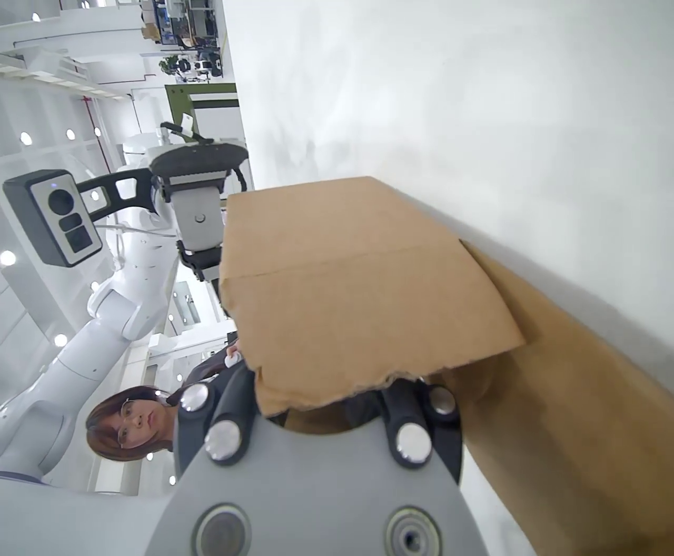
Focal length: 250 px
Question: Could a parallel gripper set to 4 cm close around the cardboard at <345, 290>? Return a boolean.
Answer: false

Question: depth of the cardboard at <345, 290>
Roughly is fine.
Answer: 7 cm

